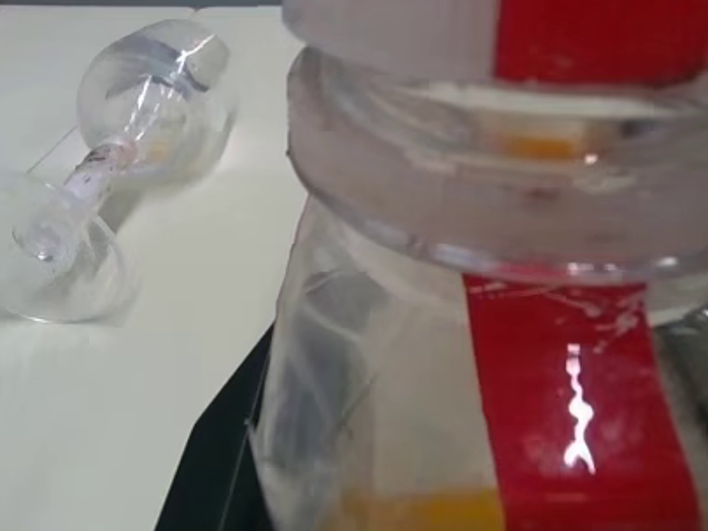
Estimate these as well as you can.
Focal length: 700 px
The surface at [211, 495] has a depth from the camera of 6 cm.
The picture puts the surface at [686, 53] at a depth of 6 cm.
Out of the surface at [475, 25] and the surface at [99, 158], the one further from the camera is the surface at [99, 158].
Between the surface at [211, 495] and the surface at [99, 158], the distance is 27 cm.
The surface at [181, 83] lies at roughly 36 cm from the camera.
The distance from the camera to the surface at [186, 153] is 36 cm.
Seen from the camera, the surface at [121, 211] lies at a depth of 35 cm.
